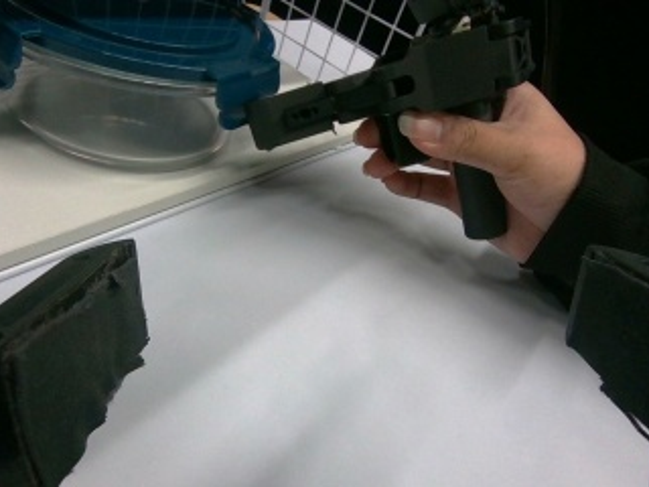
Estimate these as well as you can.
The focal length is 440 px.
Seen from the camera, of the point at [289, 439] and the point at [122, 274] the further one is the point at [289, 439].
The z-distance from the camera to the point at [627, 317] is 3 inches.
The point at [333, 376] has a depth from the camera of 8 inches.
